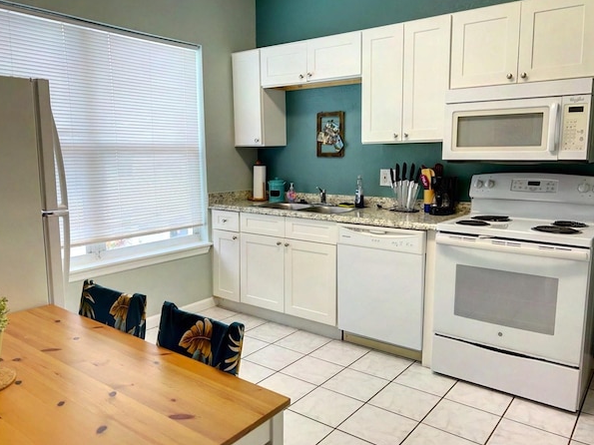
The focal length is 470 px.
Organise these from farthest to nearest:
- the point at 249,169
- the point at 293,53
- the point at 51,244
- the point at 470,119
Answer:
the point at 249,169 > the point at 293,53 > the point at 470,119 > the point at 51,244

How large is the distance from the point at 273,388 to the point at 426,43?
92.1 inches

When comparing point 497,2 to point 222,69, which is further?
point 222,69

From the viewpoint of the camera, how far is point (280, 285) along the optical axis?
12.0 feet

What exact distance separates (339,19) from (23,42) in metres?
2.29

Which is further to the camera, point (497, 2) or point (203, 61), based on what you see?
point (203, 61)

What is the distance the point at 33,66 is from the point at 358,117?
2318 mm

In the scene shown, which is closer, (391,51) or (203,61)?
(391,51)

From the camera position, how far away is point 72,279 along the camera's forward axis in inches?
124

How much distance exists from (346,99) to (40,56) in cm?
221

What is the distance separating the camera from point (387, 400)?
2.59m

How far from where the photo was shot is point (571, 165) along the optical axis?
2.88 meters

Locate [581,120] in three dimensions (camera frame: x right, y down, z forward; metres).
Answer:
(1.51, -0.54, 2.52)

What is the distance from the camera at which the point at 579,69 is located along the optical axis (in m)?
2.52

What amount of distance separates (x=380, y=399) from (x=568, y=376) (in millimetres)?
959

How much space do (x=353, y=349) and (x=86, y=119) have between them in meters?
2.42

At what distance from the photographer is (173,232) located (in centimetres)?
389

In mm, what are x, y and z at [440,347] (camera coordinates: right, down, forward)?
(861, 751, 2829)

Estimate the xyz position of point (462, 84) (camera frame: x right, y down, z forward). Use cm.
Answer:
(102, -85, 291)

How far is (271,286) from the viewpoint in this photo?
371 centimetres

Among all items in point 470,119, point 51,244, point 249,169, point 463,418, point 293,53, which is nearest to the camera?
point 51,244

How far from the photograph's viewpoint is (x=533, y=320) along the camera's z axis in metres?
2.50

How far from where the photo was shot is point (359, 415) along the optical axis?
2.45 m
